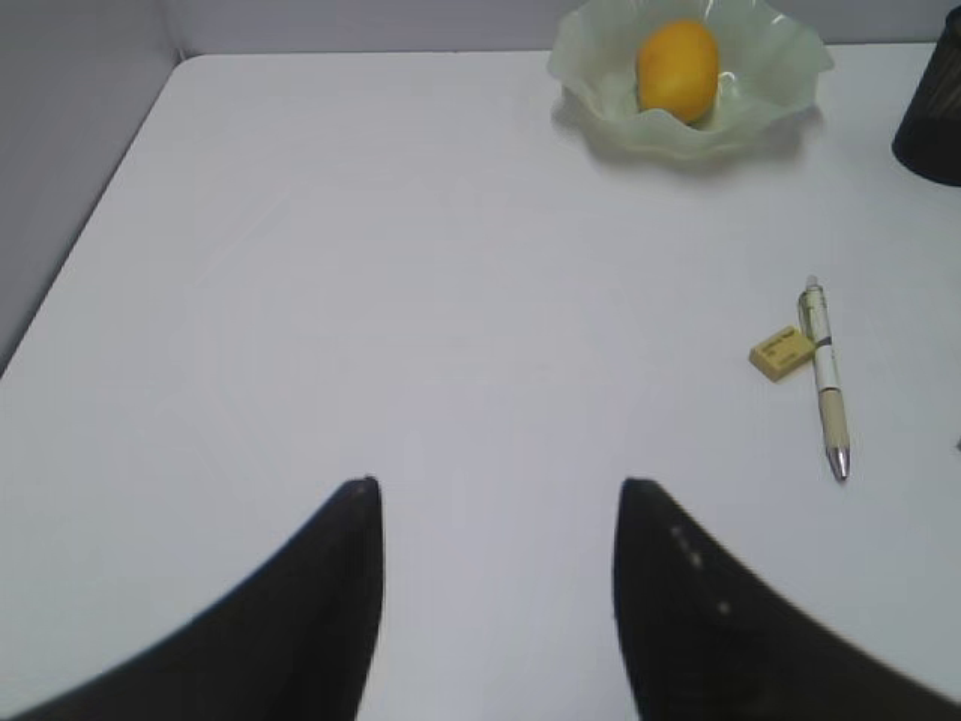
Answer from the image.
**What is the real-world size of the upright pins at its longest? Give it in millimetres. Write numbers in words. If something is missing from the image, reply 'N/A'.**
N/A

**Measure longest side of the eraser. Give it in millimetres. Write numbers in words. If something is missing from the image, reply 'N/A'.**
Thirty-four millimetres

